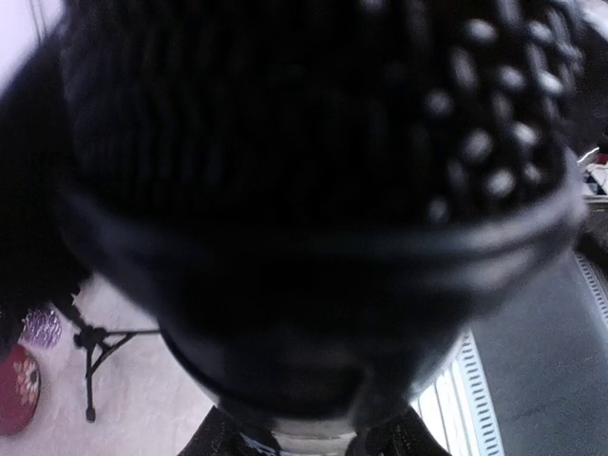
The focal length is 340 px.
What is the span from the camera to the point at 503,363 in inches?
16.79

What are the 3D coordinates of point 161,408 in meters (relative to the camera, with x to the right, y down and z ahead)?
(-0.189, 0.239, 0.372)

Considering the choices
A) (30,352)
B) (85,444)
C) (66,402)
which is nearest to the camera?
(85,444)

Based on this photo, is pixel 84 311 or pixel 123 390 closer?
pixel 123 390

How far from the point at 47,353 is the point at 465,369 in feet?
2.108

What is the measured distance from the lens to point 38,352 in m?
0.392

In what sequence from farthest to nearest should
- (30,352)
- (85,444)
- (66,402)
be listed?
1. (30,352)
2. (66,402)
3. (85,444)

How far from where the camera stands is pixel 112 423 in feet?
1.139

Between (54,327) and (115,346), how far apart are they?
18.6 cm

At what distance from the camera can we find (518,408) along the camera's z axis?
1.233 feet

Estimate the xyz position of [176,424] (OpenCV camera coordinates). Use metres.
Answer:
(-0.167, 0.253, 0.361)

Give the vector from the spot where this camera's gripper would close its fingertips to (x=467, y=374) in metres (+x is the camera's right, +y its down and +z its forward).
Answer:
(0.235, 0.162, 0.324)

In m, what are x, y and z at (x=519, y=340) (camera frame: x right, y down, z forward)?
(0.349, 0.183, 0.451)

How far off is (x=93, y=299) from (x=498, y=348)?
2.148ft

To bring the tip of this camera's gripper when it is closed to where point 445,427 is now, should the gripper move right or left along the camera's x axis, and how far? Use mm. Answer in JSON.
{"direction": "right", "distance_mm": 186}

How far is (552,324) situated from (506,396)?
17.9cm

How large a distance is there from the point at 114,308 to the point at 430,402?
0.491 meters

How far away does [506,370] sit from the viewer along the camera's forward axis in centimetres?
41.9

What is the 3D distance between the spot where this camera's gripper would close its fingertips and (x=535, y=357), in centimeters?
52.6

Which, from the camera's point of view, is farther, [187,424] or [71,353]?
[71,353]

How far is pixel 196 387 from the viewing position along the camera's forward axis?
0.400 m

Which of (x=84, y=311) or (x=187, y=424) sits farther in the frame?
(x=84, y=311)

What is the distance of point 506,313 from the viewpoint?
1.591 feet

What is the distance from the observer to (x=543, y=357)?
16.85 inches

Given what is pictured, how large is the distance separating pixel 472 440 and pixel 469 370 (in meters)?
0.107

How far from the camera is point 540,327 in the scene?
46.5 cm
